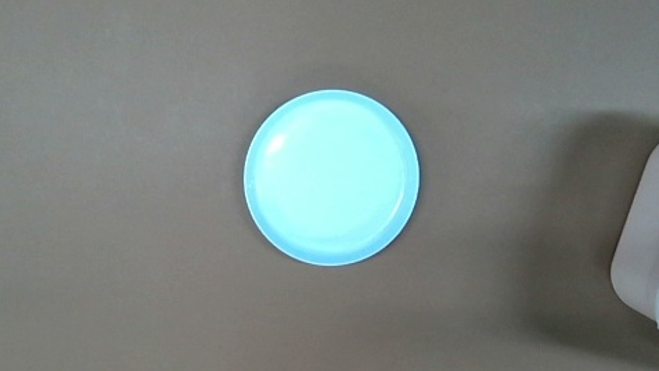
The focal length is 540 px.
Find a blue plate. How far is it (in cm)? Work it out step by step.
Position in the image: (331, 168)
Endpoints: (331, 90), (331, 265)
Size in pixels = 265 - 90 = 175 px
True size: about 18.5 cm
Depth = focal length * true size / size in pixels = 540 * 18.5 / 175 = 57.1 cm
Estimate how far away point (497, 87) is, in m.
0.561
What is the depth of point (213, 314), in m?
0.625
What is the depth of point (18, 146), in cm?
61.2
